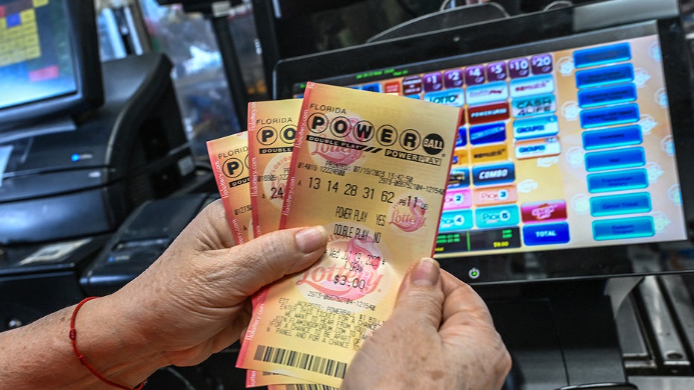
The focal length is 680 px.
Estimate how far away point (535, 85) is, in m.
0.548
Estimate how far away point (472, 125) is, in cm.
56.2
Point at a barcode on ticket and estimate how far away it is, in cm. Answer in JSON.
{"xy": [300, 361], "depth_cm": 38.7}
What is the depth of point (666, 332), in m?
0.575
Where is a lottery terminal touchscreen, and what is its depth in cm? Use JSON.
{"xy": [554, 142], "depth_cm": 53.9}
